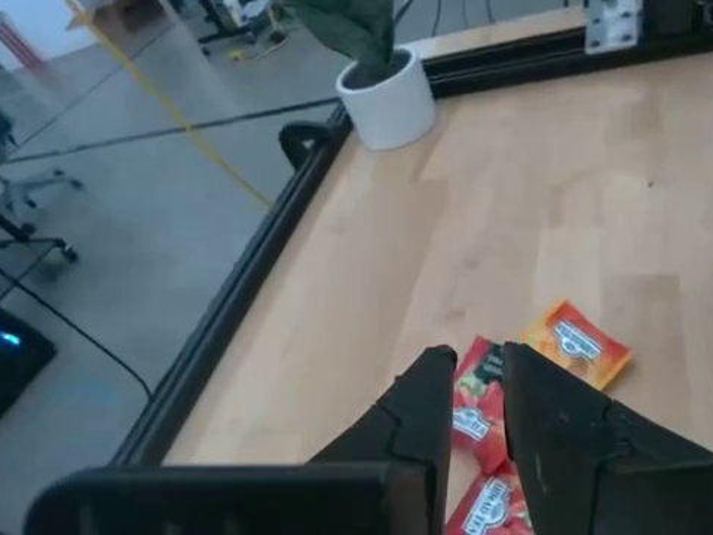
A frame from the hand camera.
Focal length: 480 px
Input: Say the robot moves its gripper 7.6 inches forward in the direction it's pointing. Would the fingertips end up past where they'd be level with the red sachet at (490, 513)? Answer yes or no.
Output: yes
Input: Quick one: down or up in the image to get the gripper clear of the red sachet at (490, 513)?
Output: up
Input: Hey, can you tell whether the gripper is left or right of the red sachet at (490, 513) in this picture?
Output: left
